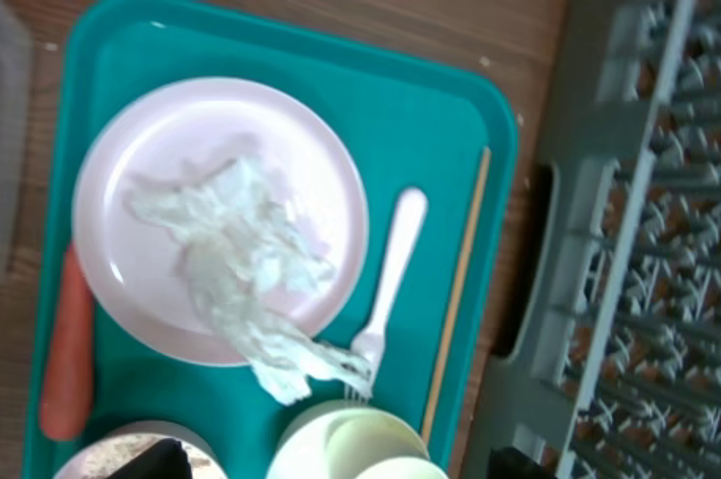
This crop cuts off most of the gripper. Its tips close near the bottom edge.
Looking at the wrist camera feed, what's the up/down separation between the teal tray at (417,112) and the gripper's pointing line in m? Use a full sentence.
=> In the gripper frame, the teal tray at (417,112)'s up/down displacement from the approach line is 0.022 meters up.
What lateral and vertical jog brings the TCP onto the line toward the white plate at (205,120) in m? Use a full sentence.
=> Aligning the claw with the white plate at (205,120) in the gripper's own frame takes 0.085 meters left and 0.024 meters up.
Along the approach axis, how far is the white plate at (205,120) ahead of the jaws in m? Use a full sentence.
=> For the fingertips to be even with the white plate at (205,120), the arm must advance 0.265 meters.
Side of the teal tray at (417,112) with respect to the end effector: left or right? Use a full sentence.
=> With the gripper as reference, the teal tray at (417,112) sits to the right.
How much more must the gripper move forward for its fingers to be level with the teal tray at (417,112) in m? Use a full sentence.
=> The gripper's remaining advance to be level with the teal tray at (417,112) is 0.312 meters.
